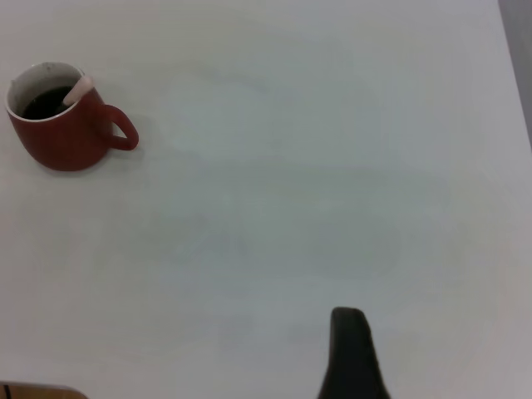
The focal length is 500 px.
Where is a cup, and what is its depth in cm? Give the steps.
Pixel: (62, 134)
Edges: (31, 155), (97, 91)
Size in pixels = sqrt((97 - 31)^2 + (155 - 91)^2) = 92 px
True size: about 10.1 cm
Distance = focal length * true size / size in pixels = 500 * 10.1 / 92 = 54.9 cm
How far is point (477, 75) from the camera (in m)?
0.645
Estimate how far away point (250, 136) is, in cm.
59.7
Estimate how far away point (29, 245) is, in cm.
52.7
